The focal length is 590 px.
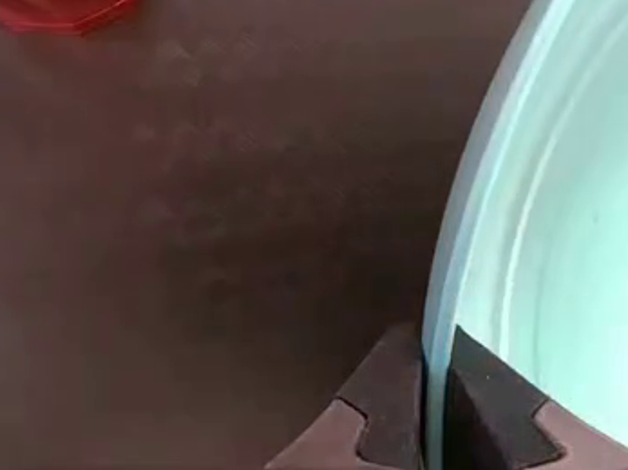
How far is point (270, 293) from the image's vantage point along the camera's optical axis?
19.3 centimetres

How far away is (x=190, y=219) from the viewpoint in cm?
18.8

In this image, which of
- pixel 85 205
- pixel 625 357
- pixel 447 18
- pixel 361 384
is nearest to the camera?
pixel 361 384

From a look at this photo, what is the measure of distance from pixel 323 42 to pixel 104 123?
0.241ft

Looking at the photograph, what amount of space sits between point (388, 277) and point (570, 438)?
5.48 inches

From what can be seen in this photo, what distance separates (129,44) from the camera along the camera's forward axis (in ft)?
0.605

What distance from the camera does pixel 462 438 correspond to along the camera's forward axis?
0.253 ft

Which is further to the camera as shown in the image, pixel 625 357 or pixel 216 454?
pixel 216 454

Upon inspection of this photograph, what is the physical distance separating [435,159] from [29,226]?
12.9cm

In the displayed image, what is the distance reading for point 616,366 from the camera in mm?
131

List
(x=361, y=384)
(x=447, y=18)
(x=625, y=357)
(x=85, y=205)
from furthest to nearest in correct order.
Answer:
1. (x=447, y=18)
2. (x=85, y=205)
3. (x=625, y=357)
4. (x=361, y=384)

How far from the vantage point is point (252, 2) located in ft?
0.627

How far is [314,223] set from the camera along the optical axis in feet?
0.641

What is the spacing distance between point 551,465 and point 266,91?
157mm

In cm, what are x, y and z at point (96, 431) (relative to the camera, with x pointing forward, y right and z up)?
(18.3, -6.5, -6.0)

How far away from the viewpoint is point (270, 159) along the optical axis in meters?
0.193

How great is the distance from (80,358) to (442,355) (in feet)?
0.430

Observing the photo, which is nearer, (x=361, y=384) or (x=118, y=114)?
(x=361, y=384)

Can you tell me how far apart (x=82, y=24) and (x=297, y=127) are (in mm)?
70

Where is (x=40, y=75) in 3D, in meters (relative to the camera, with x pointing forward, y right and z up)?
(0.180, -0.079, 0.046)

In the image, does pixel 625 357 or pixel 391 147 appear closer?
pixel 625 357

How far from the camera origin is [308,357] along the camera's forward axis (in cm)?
19.6

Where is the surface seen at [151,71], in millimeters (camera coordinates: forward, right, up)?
(185, -49, 50)
